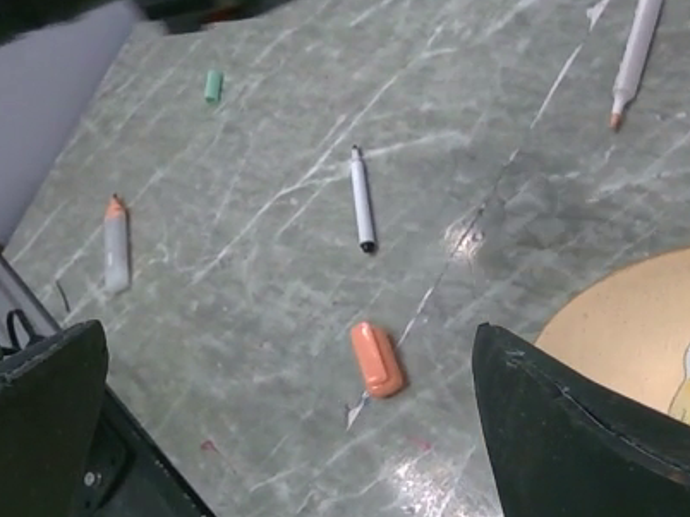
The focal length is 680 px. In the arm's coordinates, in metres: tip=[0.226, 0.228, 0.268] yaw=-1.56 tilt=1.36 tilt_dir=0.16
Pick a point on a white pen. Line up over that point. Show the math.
White pen: at (368, 241)
Going straight down, the gripper lands at: (606, 470)
Gap right in the picture ≈ -0.125 m
Gap up in the picture ≈ 0.159 m
Picture right, in the arm's axes = (cos(yaw), sin(yaw)) = (cos(-1.56), sin(-1.56)) = (0.011, -1.000)
Picture up, in the arm's axes = (-sin(yaw), cos(yaw)) = (1.000, 0.011)
Move = gap right × picture right + gap up × picture up = -0.125 × (0.011, -1.000) + 0.159 × (1.000, 0.011) = (0.158, 0.127) m
New position = tip + move = (0.226, 0.228) + (0.158, 0.127) = (0.384, 0.355) m
Length of the move = √(0.158² + 0.127²) = 0.203 m
Lined up already (within 0.02 m)? 0.203 ≥ 0.02, so no
